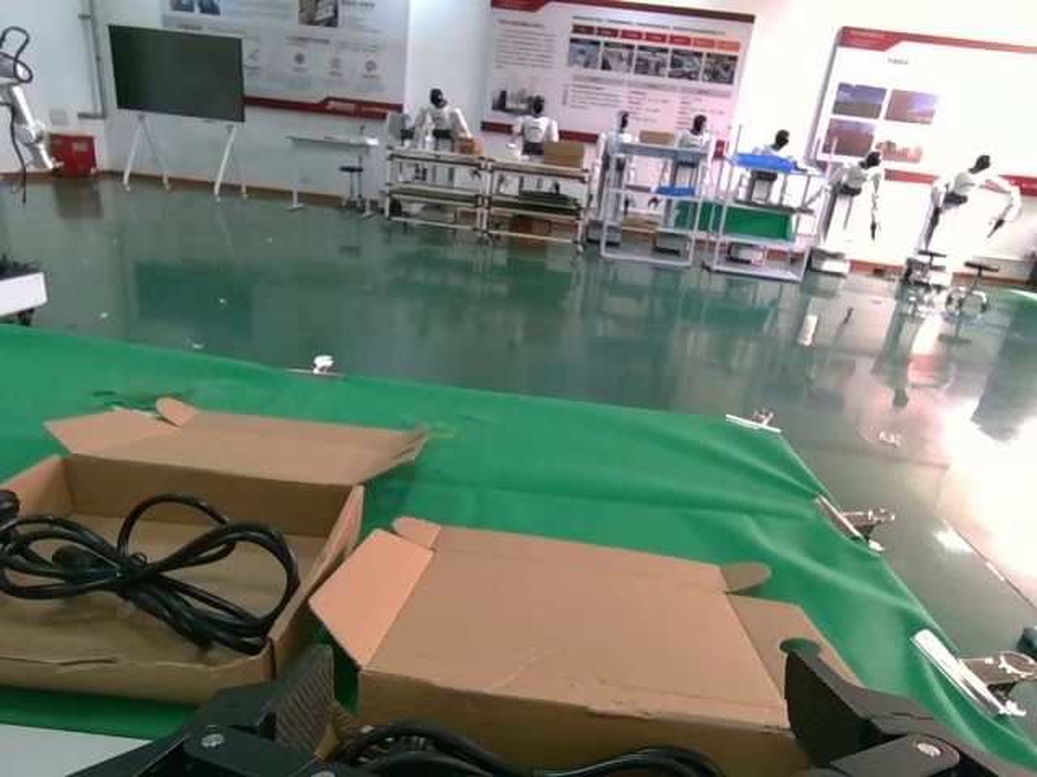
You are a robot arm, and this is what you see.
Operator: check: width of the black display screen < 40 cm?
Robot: No.
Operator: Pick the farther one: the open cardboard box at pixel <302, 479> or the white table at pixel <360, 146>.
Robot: The white table.
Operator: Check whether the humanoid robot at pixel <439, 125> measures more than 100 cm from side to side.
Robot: No.
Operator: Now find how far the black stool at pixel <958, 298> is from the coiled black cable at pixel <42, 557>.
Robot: 762.2 cm.
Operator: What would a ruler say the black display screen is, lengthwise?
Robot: 130.2 cm.
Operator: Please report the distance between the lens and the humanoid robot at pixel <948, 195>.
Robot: 621.5 cm.
